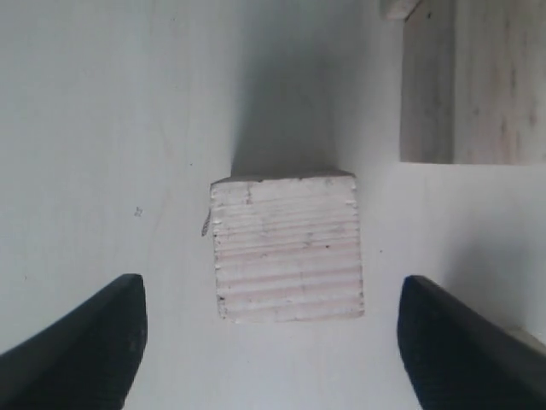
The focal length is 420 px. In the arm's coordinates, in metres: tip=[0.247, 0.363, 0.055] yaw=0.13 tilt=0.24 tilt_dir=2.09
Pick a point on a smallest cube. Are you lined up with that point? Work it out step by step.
Smallest cube: at (287, 232)
Where the gripper would land: (274, 275)
Error right in the image ≈ 0.003 m
Error up in the image ≈ 0.014 m
Image right, in the arm's axes = (cos(yaw), sin(yaw)) = (cos(0.13), sin(0.13)) = (0.992, 0.130)
Image up, in the arm's axes = (-sin(yaw), cos(yaw)) = (-0.130, 0.992)
Move = error right × image right + error up × image up = 0.003 × (0.992, 0.130) + 0.014 × (-0.130, 0.992) = (0.001, 0.014) m
Goal = tip + move = (0.247, 0.363) + (0.001, 0.014) = (0.248, 0.377) m
Length of the move = √(0.001² + 0.014²) = 0.014 m
Lined up (within 0.02 m)? 0.014 < 0.02, so yes
